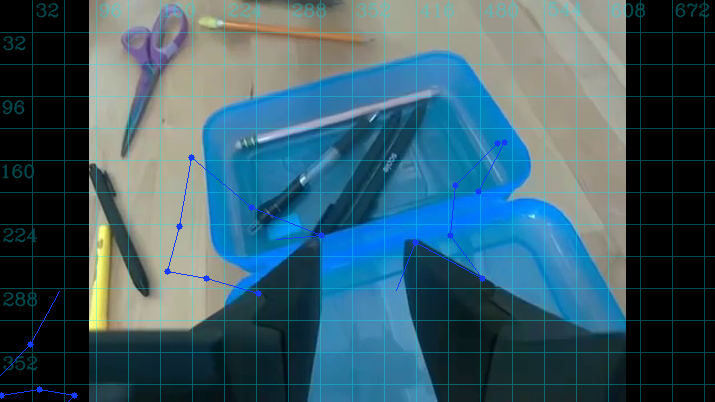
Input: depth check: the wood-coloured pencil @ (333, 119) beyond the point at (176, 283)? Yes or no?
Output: Yes.
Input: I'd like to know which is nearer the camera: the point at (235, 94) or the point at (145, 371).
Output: The closer one is the point at (145, 371).
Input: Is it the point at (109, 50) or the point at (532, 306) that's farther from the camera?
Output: The point at (109, 50) is the farther one.
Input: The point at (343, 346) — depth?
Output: Looks like 22.8 cm.
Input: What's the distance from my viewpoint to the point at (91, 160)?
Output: 31.8 cm from the camera.
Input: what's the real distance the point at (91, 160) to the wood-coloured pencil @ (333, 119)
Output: Looks like 22.9 cm.
